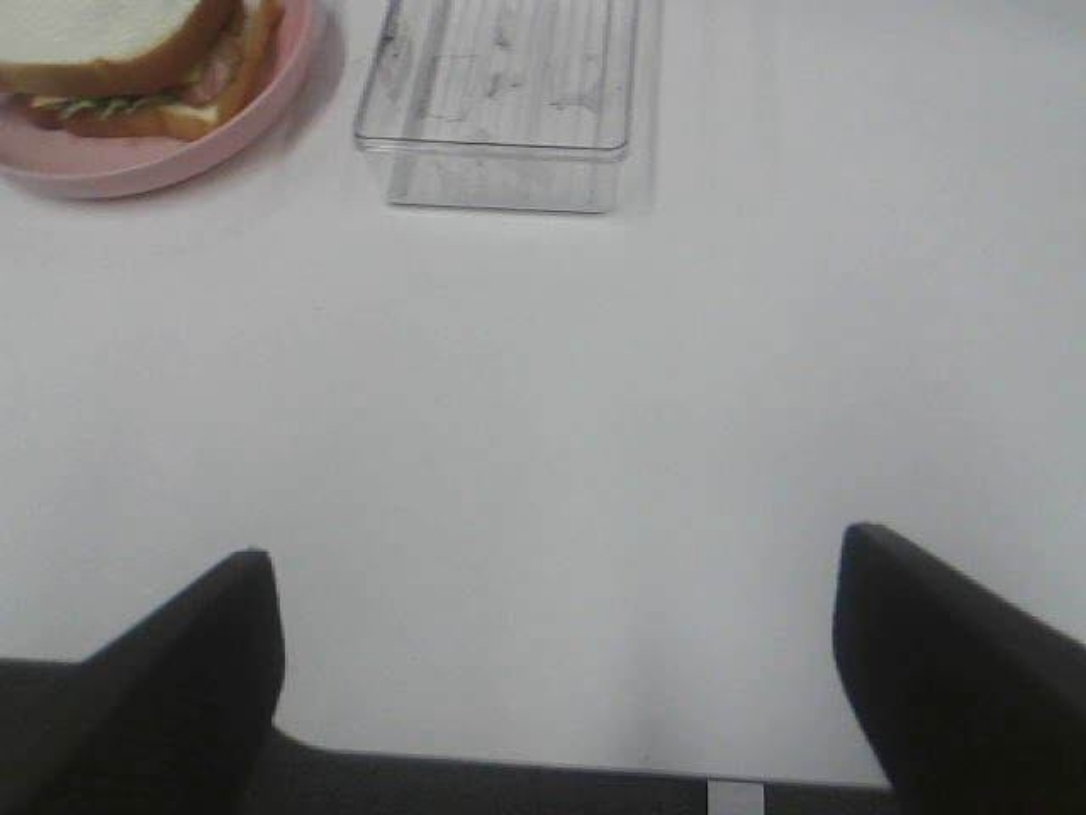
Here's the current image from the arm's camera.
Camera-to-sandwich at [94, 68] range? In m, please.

0.425

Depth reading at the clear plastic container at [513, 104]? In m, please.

0.478

